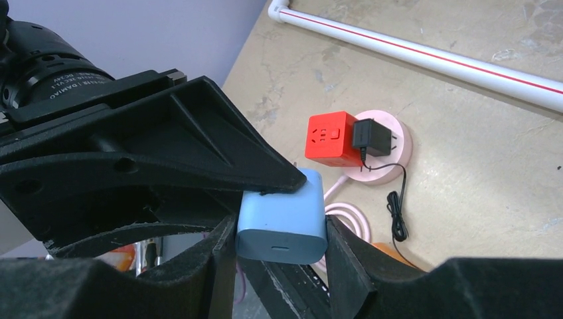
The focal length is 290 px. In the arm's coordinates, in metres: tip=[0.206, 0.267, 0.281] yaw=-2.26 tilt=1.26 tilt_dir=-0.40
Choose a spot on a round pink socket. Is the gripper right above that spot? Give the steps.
Round pink socket: at (380, 176)
Where the gripper would land: (438, 241)
Gap right in the image ≈ -0.049 m
Gap up in the image ≈ 0.083 m
Image right, in the arm's axes = (cos(yaw), sin(yaw)) = (cos(-2.26), sin(-2.26)) = (-0.636, -0.772)
Image up, in the arm's axes = (-sin(yaw), cos(yaw)) = (0.772, -0.636)
Move = gap right · image right + gap up · image up = -0.049 · (-0.636, -0.772) + 0.083 · (0.772, -0.636) = (0.095, -0.015) m
Target = tip + move = (0.206, 0.267) + (0.095, -0.015) = (0.301, 0.252) m
Length of the move = √(0.095² + (-0.015)²) = 0.096 m
Lined up (within 0.02 m)? 0.096 ≥ 0.02, so no
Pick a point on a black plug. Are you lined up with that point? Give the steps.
Black plug: at (372, 134)
Where the gripper would land: (438, 241)
Gap right in the image ≈ -0.032 m
Gap up in the image ≈ 0.120 m
Image right, in the arm's axes = (cos(yaw), sin(yaw)) = (cos(-2.26), sin(-2.26)) = (-0.636, -0.772)
Image up, in the arm's axes = (-sin(yaw), cos(yaw)) = (0.772, -0.636)
Move = gap right · image right + gap up · image up = -0.032 · (-0.636, -0.772) + 0.120 · (0.772, -0.636) = (0.113, -0.052) m
Target = tip + move = (0.206, 0.267) + (0.113, -0.052) = (0.319, 0.215) m
Length of the move = √(0.113² + (-0.052)²) = 0.124 m
Lined up (within 0.02 m)? 0.124 ≥ 0.02, so no
